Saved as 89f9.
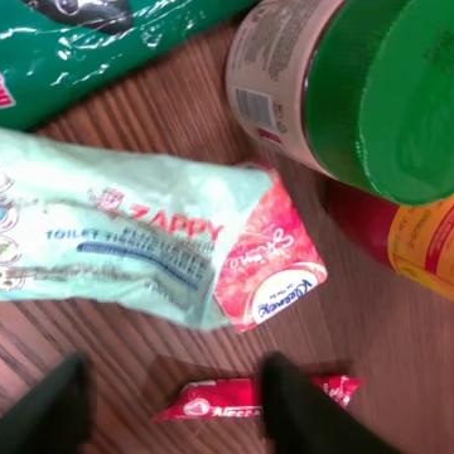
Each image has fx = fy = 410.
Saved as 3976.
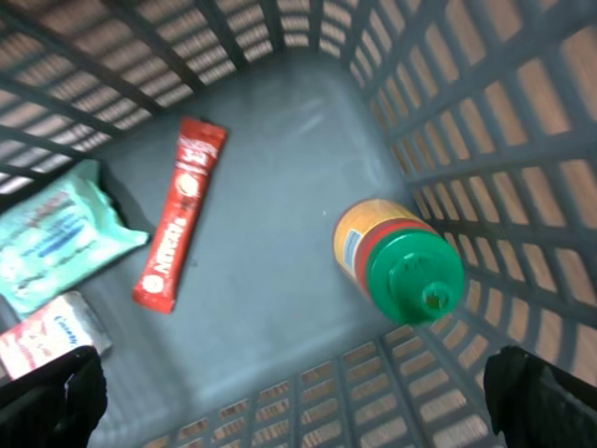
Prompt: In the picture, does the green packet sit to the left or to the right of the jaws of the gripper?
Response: left

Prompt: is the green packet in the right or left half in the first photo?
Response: left

